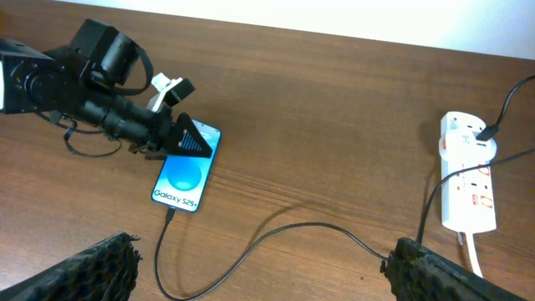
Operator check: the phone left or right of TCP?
left
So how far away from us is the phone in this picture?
approx. 45.6 centimeters
